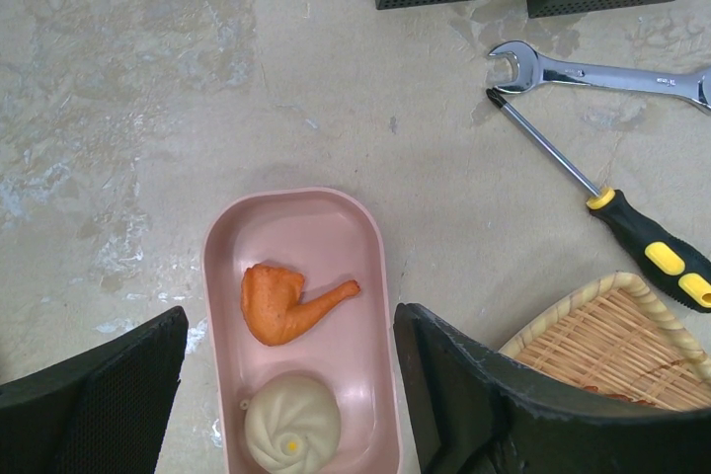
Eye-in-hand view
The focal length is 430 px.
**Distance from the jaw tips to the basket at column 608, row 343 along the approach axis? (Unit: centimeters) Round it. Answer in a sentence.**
Depth-wise, along the approach, the basket at column 608, row 343 lies in front of the fingers by 5 centimeters.

